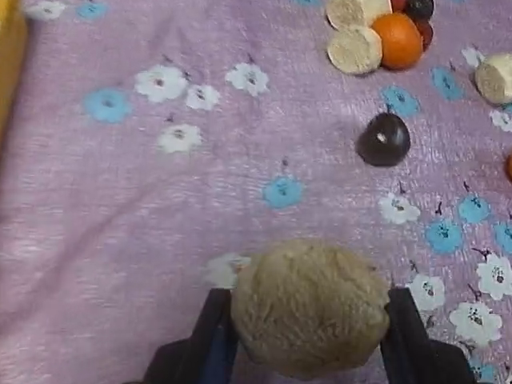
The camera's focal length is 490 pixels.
Asked which side of the orange at 400,37 the tan ball at 306,308 is on, which answer would be a lie, left or right?
[A] right
[B] left
A
Pulled directly away from the camera, would the tan ball at 306,308 lead the way ahead of the orange at 400,37?
[A] yes
[B] no
B
Someone named the side of the dark round fruit at 386,142 that the tan ball at 306,308 is on and got it right. Which side did they name, right or left?
[A] left
[B] right
A
If someone viewed this photo upside down, would the tan ball at 306,308 look lower than the dark round fruit at 386,142 to them?
[A] no
[B] yes
A
Calling sorted(objects, key=lambda o: o.y) on pixel coordinates with y pointing down, which is last, the dark round fruit at 386,142 or the orange at 400,37?
[A] the dark round fruit
[B] the orange
A
Does a rightward nudge carry the dark round fruit at 386,142 away from the centre or toward the centre of the image?
[A] toward the centre
[B] away from the centre
B
